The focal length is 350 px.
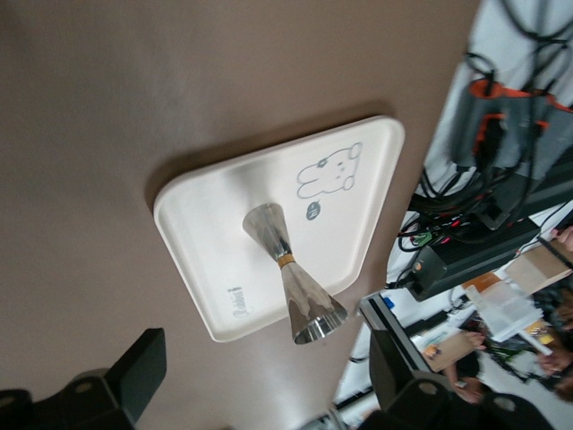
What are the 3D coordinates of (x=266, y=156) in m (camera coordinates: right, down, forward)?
(-0.017, -0.047, 0.261)

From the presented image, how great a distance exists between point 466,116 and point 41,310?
43.0 centimetres

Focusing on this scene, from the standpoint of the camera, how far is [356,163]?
1.067 feet

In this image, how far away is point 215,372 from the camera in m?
0.575

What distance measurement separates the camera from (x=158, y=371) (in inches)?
5.67

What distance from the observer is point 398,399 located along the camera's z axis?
10.0 centimetres

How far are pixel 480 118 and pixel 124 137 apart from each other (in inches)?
12.70

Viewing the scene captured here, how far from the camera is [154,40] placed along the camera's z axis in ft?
0.583

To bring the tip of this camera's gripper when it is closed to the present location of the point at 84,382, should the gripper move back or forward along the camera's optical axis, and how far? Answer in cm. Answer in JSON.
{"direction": "back", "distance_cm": 5.9}

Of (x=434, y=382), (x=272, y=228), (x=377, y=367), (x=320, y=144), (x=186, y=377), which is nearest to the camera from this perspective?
(x=434, y=382)

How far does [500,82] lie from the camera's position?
0.345 meters

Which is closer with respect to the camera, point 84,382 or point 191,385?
point 84,382

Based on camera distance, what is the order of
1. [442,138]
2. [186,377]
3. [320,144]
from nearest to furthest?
1. [320,144]
2. [442,138]
3. [186,377]

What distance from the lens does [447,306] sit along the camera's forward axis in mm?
1073

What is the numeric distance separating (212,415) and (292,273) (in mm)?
659

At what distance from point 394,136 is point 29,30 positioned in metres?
0.263

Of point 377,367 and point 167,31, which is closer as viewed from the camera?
point 377,367

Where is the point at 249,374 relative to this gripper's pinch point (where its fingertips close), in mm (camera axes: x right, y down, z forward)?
(-67, 241, 507)

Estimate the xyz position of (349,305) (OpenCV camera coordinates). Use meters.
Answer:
(0.107, 0.154, 0.616)

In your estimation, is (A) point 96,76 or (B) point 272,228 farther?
(B) point 272,228

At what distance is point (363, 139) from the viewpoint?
0.304m

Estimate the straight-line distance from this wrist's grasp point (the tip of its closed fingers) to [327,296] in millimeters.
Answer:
99

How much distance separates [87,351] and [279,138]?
0.304m

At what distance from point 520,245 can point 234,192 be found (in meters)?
0.623

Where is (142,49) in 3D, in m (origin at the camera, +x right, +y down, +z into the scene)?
(-0.076, -0.088, 0.178)

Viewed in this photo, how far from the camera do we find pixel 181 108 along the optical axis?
211 millimetres

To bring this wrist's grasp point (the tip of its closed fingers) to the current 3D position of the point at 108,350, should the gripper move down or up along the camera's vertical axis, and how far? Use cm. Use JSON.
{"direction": "down", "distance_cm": 8.3}
